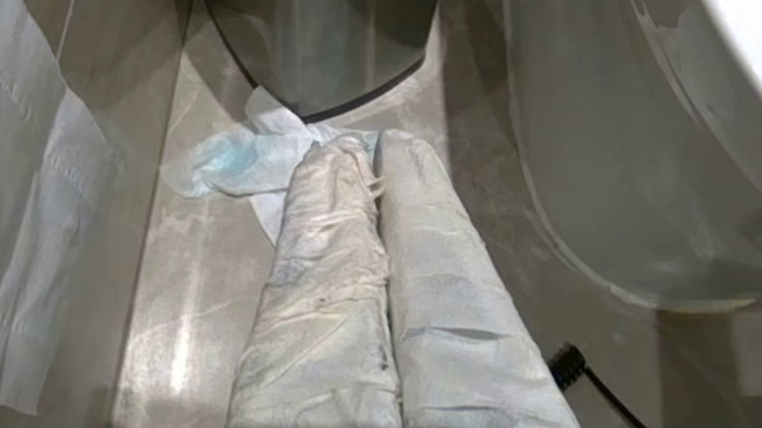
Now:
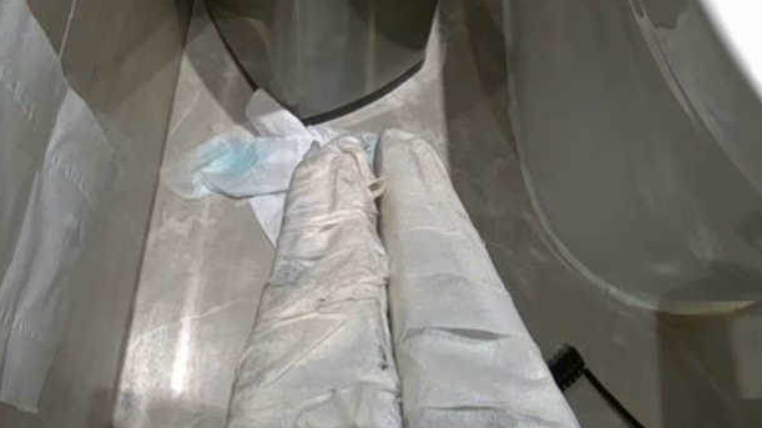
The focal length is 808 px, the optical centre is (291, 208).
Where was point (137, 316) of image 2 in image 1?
[137, 314]
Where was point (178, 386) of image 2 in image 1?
[178, 384]
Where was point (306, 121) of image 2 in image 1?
[305, 119]
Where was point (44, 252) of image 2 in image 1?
[42, 254]
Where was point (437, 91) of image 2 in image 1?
[437, 89]
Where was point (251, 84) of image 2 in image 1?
[250, 81]
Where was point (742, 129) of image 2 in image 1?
[744, 128]
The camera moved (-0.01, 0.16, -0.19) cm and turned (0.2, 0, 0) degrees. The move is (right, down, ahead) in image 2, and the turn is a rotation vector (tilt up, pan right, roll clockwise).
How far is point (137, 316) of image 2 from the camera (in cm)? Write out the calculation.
Same point in image 1: (137, 314)
Lens distortion: small
Corrected for the turn = (137, 314) rotated by (-0.2, 0, 0) degrees = (137, 317)
Shift in y = 317 − 316 = 1 px, too small to triangulate
Estimated depth ≈ 73.7 cm
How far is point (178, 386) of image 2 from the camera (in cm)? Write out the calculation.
Same point in image 1: (178, 384)
Lens distortion: small
Corrected for the turn = (178, 384) rotated by (-0.2, 0, 0) degrees = (178, 387)
Shift in y = 387 − 386 = 1 px, too small to triangulate
Estimated depth ≈ 71.2 cm
